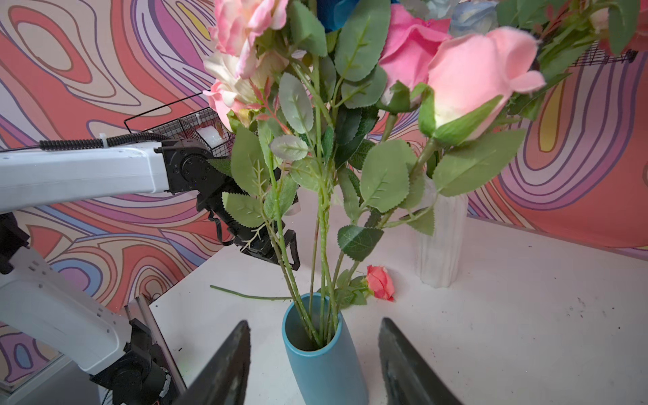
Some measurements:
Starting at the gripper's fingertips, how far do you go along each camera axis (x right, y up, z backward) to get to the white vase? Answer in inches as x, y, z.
(9.6, -1.3, -13.5)
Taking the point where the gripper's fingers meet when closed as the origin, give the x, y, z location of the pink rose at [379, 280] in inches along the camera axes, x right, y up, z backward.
(5.7, -4.4, -16.0)
